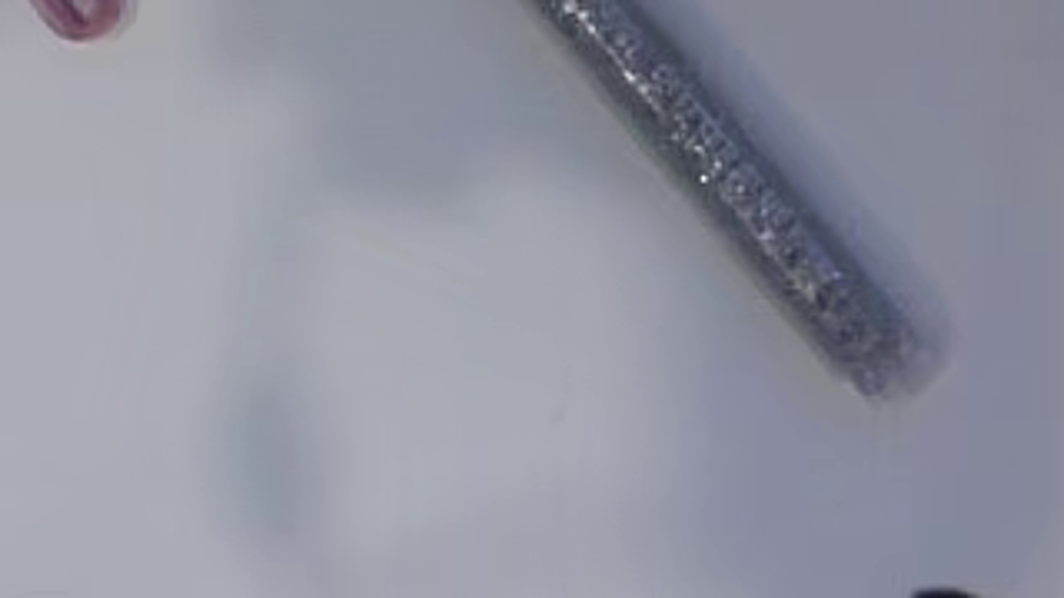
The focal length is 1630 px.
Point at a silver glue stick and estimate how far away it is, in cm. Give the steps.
Location: (673, 94)
Edges: (623, 119), (692, 62)
Size in pixels = √((692 − 623)² + (119 − 62)²) = 89 px
Actual size ≈ 1.5 cm
Depth = focal length × actual size ÷ size in pixels = 1630 × 1.5 ÷ 89 = 27.5 cm
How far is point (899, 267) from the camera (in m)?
0.284
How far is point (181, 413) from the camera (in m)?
0.293
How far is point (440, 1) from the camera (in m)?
0.286
